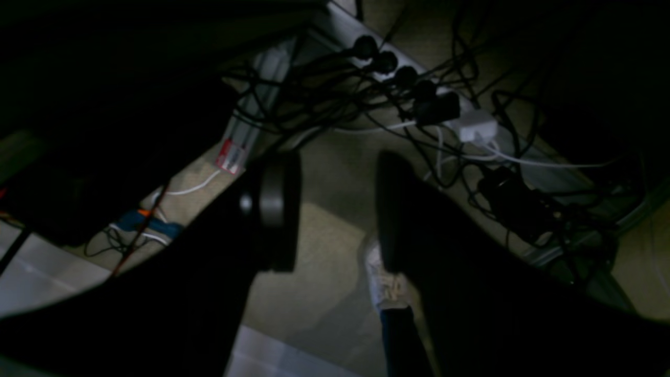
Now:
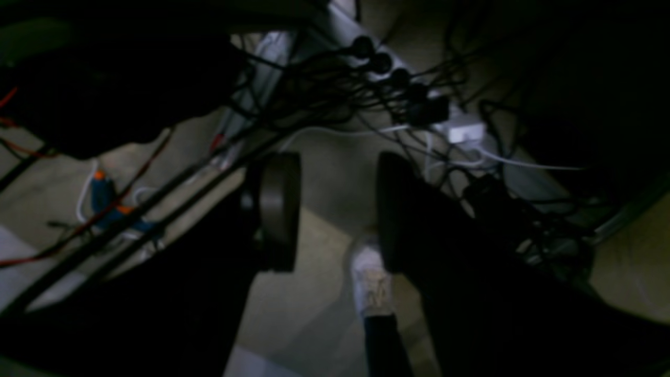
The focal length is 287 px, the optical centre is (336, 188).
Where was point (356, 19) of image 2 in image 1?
[357, 17]
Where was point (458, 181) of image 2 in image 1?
[473, 174]
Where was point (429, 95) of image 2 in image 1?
[438, 92]
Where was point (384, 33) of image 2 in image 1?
[388, 28]
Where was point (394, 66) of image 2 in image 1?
[399, 64]
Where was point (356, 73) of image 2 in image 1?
[361, 72]
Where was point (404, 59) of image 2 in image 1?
[410, 56]
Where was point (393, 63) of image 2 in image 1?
[398, 61]
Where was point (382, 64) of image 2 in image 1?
[387, 64]
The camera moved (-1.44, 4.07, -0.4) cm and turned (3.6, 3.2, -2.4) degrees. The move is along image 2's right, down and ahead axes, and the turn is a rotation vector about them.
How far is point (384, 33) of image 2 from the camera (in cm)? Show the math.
Match in image 1: (388, 28)
Lens distortion: small
Without the rotation = (388, 28) rotated by (-3.6, -3.2, 2.4) degrees = (376, 54)
Disparity in y = 54 - 33 = 21 px
Pixels from centre = 54 - 188 = -134 px
Depth = (focal length * move down - pixels from centre * move ahead) / disparity = (287 * 4.07 - (-134) * (-0.4)) / 21 = (1168.09 - 53.6) / 21 = 1114.49 / 21 = 53.1 cm
